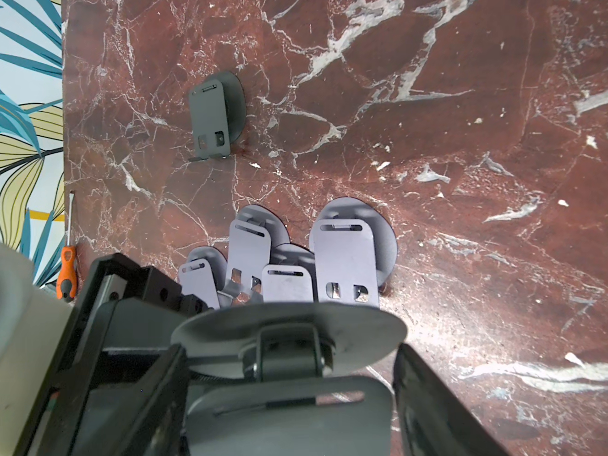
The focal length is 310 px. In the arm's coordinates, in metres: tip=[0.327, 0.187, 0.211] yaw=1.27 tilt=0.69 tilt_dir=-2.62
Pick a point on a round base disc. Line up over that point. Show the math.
Round base disc: pixel (354, 326)
Where the gripper would land: (288, 360)
Offset right in the picture ~ 0.016 m
Offset up in the picture ~ 0.009 m
Picture right, in the arm's axes = (cos(yaw), sin(yaw)) = (cos(1.27), sin(1.27)) = (0.296, 0.955)
Picture up, in the arm's axes = (-sin(yaw), cos(yaw)) = (-0.955, 0.296)
Move = offset right * picture right + offset up * picture up = 0.016 * (0.296, 0.955) + 0.009 * (-0.955, 0.296) = (-0.004, 0.018) m
Target = tip + move = (0.327, 0.187) + (-0.004, 0.018) = (0.323, 0.205) m
Distance to move = sqrt((-0.004)**2 + 0.018**2) = 0.018 m
Lined up already (within 0.02 m)? 0.018 < 0.02, so yes
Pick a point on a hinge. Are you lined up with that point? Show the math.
Hinge: pixel (286, 353)
Where the gripper would land: (288, 360)
Offset right in the picture ~ 0.003 m
Offset up in the picture ~ 0.006 m
Picture right, in the arm's axes = (cos(yaw), sin(yaw)) = (cos(1.27), sin(1.27)) = (0.296, 0.955)
Picture up, in the arm's axes = (-sin(yaw), cos(yaw)) = (-0.955, 0.296)
Move = offset right * picture right + offset up * picture up = 0.003 * (0.296, 0.955) + 0.006 * (-0.955, 0.296) = (-0.005, 0.005) m
Target = tip + move = (0.327, 0.187) + (-0.005, 0.005) = (0.322, 0.192) m
Distance to move = sqrt((-0.005)**2 + 0.005**2) = 0.007 m
Lined up (within 0.02 m)? 0.007 < 0.02, so yes
